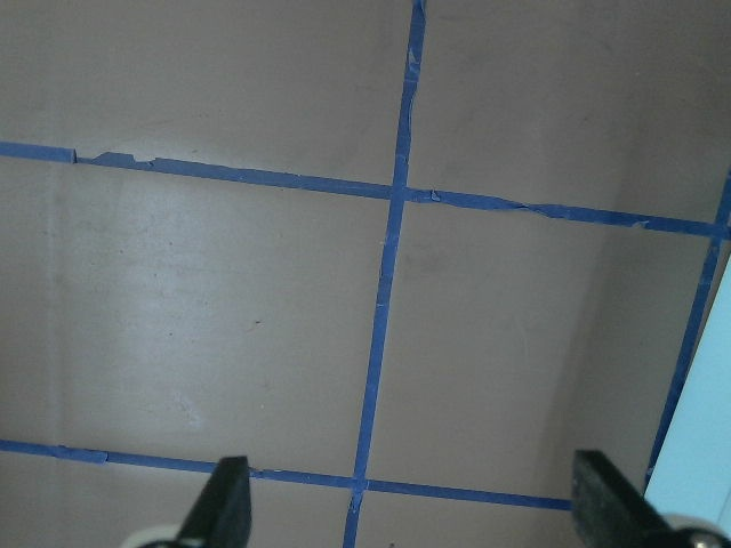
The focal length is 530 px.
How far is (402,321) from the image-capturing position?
40.3 cm

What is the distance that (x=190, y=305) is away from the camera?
401 millimetres

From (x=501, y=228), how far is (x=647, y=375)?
16.6 cm

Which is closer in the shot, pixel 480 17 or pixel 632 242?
pixel 480 17

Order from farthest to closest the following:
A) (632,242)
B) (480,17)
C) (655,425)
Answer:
(655,425), (632,242), (480,17)

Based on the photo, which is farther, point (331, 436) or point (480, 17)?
point (331, 436)

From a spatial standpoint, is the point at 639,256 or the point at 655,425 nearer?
the point at 639,256

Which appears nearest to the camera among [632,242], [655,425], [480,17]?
[480,17]

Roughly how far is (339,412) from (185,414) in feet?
0.405

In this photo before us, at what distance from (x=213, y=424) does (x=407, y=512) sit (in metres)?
0.176

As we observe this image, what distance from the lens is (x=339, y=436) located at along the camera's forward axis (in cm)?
42.6

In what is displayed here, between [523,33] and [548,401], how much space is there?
0.273m

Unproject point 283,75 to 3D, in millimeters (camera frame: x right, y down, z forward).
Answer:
(-61, -134, 363)

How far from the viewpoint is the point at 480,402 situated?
1.372 ft

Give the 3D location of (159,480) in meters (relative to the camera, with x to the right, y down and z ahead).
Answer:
(-0.176, 0.174, 0.436)

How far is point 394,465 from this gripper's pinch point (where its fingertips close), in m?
0.289

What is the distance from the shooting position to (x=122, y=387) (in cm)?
41.7

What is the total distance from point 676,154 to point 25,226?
1.557 feet

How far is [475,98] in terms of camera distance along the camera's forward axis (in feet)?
1.200

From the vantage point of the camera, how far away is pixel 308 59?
0.360m

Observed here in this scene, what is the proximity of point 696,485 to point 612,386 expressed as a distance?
85 mm

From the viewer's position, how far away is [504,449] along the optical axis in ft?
1.403

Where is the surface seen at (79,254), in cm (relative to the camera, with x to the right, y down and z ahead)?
(-21.8, -1.2, 39.2)

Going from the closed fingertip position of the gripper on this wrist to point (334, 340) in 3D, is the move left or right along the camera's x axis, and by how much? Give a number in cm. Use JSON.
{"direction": "left", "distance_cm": 4.0}

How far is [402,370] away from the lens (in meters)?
0.412

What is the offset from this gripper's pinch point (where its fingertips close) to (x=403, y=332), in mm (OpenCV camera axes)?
(13, -12, 246)

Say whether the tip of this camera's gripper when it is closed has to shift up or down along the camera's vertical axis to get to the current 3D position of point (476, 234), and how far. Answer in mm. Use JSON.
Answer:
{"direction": "up", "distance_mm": 86}
